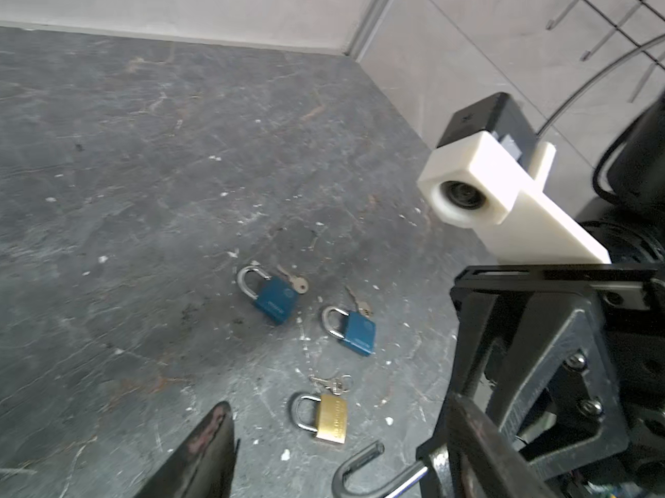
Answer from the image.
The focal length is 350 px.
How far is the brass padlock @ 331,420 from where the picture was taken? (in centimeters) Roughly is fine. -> Roughly 32 cm.
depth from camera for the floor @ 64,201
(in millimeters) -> The floor @ 64,201 sits about 313 mm away.
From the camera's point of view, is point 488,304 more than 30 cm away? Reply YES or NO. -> NO
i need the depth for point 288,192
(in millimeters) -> 454 mm from the camera.
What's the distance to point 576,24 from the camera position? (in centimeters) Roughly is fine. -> Looks like 54 cm.
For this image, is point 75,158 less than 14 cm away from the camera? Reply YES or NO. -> NO
